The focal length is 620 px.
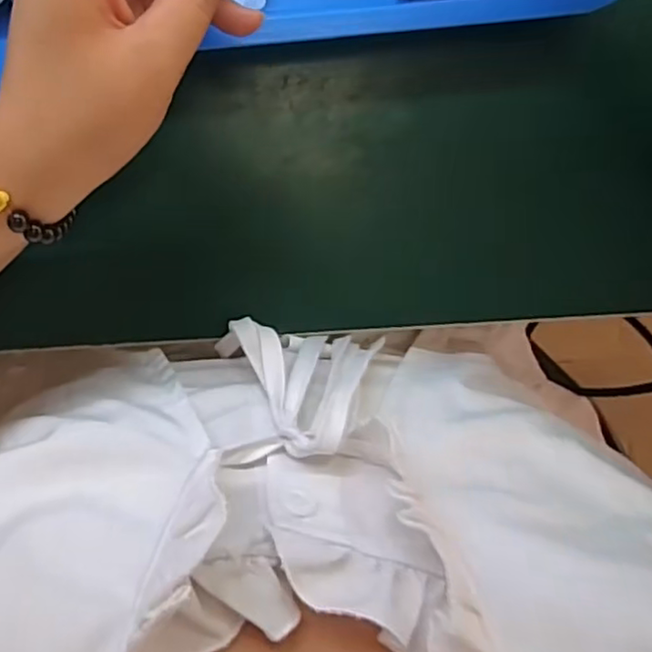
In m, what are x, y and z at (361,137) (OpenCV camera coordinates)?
(0.018, -0.114, 0.366)

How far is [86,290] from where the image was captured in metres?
0.32

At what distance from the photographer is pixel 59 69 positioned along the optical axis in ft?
0.58

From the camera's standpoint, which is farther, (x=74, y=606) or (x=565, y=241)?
(x=565, y=241)

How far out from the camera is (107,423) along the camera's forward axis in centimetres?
25.1

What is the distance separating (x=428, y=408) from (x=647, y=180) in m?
0.18

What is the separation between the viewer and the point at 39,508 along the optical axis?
0.747 ft

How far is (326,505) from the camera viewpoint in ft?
0.79

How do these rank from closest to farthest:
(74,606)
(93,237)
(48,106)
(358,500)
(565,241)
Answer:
(48,106), (74,606), (358,500), (93,237), (565,241)

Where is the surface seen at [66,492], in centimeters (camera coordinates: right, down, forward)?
(-9.8, 5.9, 23.2)

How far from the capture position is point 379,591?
0.731ft

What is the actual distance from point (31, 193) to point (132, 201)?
142 millimetres

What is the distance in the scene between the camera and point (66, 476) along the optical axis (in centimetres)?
23.6

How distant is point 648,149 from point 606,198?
0.03 metres

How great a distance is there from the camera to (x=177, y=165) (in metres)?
0.35

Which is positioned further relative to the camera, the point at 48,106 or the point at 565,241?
the point at 565,241

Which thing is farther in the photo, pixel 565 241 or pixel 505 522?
pixel 565 241

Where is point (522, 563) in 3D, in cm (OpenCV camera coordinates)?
(5.8, 7.2, 24.1)

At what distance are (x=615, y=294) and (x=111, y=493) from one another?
0.29m

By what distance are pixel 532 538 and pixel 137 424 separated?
0.14m

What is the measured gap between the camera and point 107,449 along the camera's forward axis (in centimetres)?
24.5

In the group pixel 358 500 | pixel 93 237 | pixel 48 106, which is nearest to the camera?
pixel 48 106
